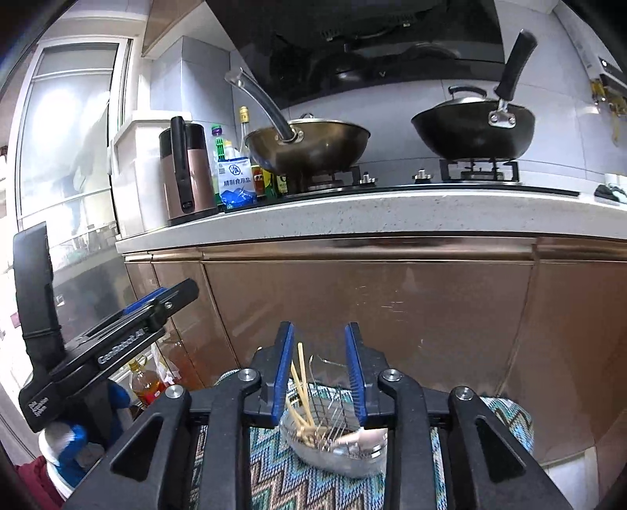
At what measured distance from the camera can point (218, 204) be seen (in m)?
0.637

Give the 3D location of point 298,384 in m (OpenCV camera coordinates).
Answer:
(-0.026, 0.148, 0.280)

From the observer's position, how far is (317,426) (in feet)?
0.844

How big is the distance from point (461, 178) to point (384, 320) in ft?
1.350

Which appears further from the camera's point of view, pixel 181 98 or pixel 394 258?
pixel 181 98

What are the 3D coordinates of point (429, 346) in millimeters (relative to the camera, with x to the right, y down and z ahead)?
(165, 118, 322)

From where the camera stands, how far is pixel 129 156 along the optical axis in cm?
50.0

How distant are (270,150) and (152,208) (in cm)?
36.9

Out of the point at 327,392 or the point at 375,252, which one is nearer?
the point at 375,252

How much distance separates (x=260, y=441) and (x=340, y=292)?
28.8cm

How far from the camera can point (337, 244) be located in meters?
0.322

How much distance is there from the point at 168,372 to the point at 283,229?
966 millimetres

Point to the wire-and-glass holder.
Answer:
[337,443]

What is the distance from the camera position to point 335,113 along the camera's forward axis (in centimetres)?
76.7

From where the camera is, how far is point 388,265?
0.996ft

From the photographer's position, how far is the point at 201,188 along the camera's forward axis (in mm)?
530

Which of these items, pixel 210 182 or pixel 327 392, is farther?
pixel 210 182

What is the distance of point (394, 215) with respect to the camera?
0.892 feet
